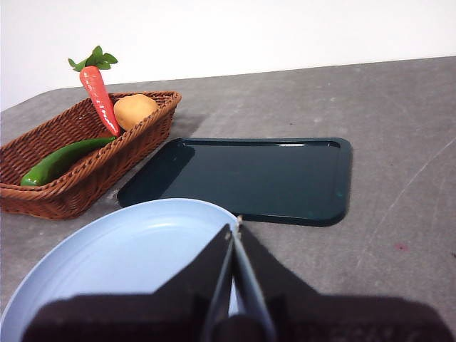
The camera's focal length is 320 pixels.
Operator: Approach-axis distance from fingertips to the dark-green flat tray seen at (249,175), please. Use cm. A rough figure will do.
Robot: About 26 cm
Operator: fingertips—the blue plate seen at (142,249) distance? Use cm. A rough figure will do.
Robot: About 22 cm
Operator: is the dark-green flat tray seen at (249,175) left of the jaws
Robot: No
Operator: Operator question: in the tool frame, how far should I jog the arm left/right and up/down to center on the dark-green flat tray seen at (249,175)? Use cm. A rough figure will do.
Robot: 2 cm right, 7 cm down
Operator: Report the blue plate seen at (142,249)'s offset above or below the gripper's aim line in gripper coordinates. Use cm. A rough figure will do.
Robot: 12 cm down
